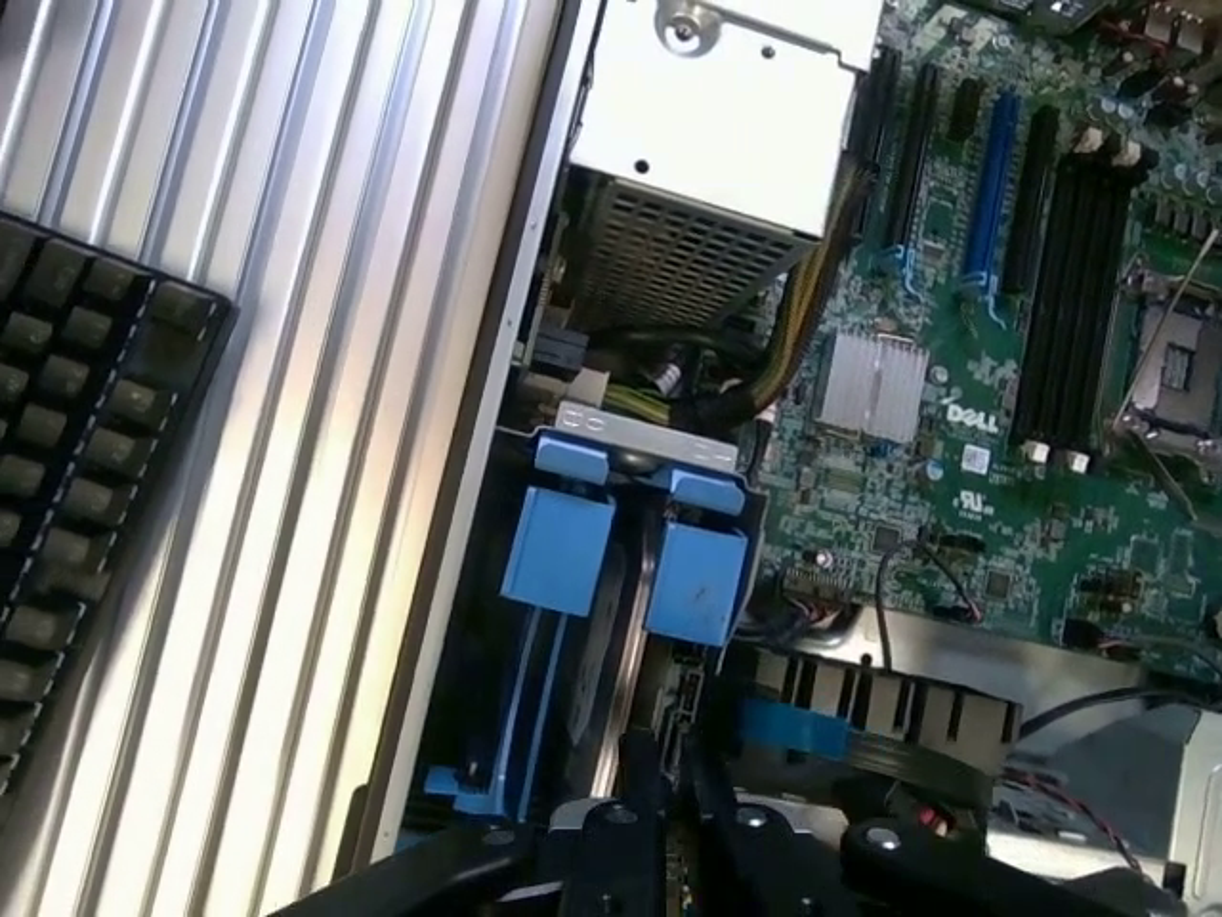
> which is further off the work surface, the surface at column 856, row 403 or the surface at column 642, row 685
the surface at column 642, row 685
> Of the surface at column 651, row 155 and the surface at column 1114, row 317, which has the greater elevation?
the surface at column 651, row 155
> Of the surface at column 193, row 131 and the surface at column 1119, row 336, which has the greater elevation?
the surface at column 1119, row 336
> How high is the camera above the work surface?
13 in
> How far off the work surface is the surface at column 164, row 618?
0 in
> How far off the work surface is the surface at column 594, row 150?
7 in
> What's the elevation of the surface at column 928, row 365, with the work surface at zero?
1 in
